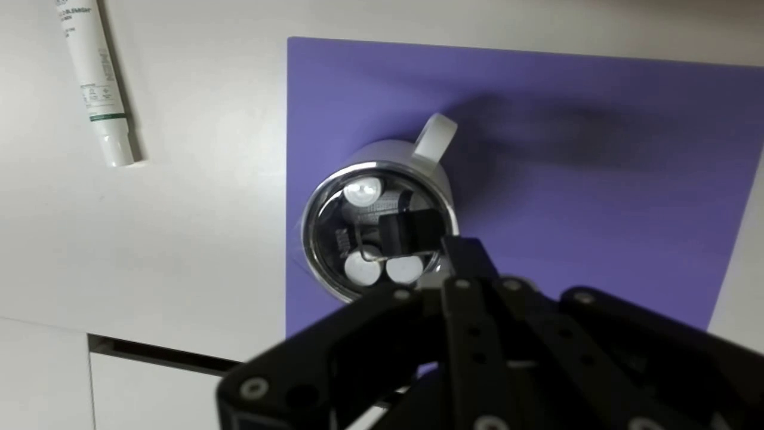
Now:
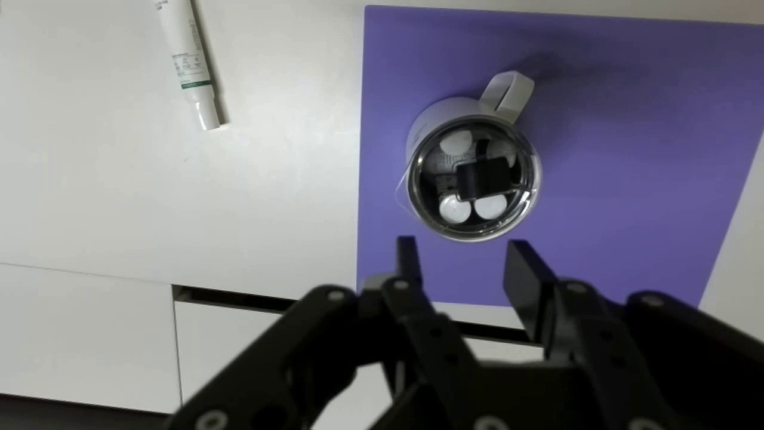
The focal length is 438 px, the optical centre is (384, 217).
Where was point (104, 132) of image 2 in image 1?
[16, 164]
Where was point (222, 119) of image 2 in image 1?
[138, 155]
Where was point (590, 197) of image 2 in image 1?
[548, 258]
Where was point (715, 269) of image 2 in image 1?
hidden
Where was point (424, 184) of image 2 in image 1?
[322, 239]
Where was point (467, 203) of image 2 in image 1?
[375, 263]
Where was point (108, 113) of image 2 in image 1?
[20, 144]
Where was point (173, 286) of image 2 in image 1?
[88, 335]
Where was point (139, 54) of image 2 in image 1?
[53, 84]
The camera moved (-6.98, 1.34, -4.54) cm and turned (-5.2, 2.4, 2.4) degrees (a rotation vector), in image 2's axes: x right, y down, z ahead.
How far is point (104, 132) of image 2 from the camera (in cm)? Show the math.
Same point in image 1: (16, 164)
Lens distortion: small
With the camera's turn undone = (16, 164) rotated by (5.2, -2.4, -2.4) degrees = (-25, 137)
Disparity in x = -25 - 104 = -129 px
Pixels from centre = -25 - 384 = -409 px
Depth = (focal length × move right - pixels from centre × move ahead) / disparity = (438 × (-6.98) - (-409) × (-4.54)) / (-129) = (-3057.24 - 1856.86) / (-129) = -4914.1 / (-129) = 38.1 cm
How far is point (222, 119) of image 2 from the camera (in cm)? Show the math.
Same point in image 1: (138, 155)
Lens distortion: small
With the camera's turn undone = (138, 155) rotated by (5.2, -2.4, -2.4) degrees = (106, 123)
Disparity in x = 106 - 222 = -116 px
Pixels from centre = 106 - 384 = -278 px
Depth = (focal length × move right - pixels from centre × move ahead) / disparity = (438 × (-6.98) - (-278) × (-4.54)) / (-116) = (-3057.24 - 1262.12) / (-116) = -4319.36 / (-116) = 37.2 cm
